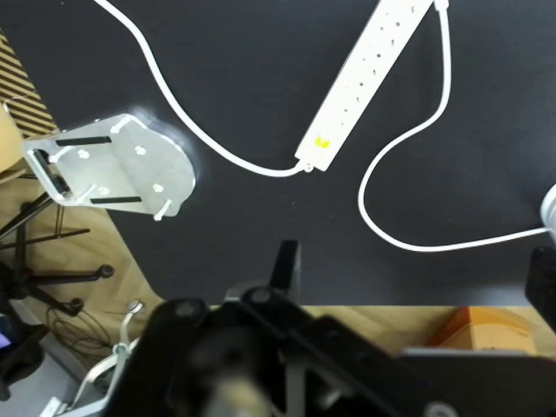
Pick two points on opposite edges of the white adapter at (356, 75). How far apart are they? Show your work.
True size ≈ 5.1 cm
Opposite edges: (342, 66), (378, 88)
Size in the image = √((378 − 342)² + (88 − 66)²) = 42 px
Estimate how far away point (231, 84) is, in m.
0.588
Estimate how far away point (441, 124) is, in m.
0.582
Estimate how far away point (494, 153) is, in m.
0.597
